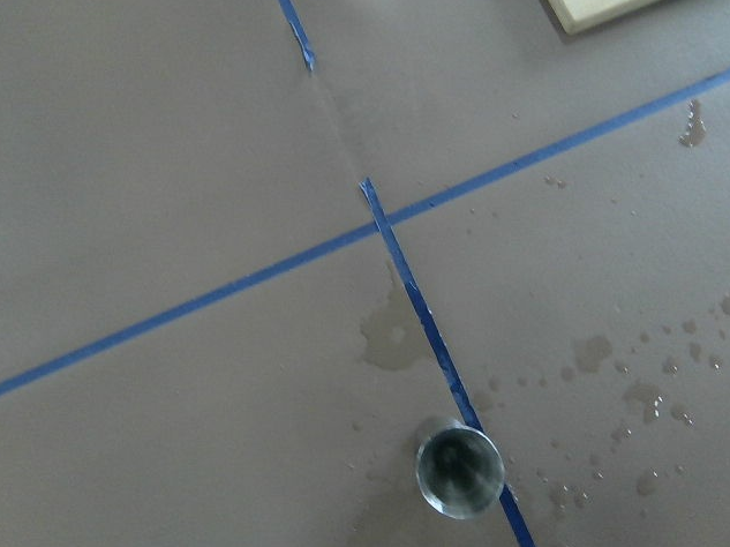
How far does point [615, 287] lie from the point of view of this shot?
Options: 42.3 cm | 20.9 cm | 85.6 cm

42.3 cm

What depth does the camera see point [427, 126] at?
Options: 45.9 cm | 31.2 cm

45.9 cm

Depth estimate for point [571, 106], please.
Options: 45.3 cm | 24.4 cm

45.3 cm

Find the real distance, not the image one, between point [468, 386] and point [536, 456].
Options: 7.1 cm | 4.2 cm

7.1 cm

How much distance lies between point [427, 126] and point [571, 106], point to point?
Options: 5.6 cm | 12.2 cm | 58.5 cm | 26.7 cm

12.2 cm

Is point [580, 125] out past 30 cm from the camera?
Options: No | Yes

Yes

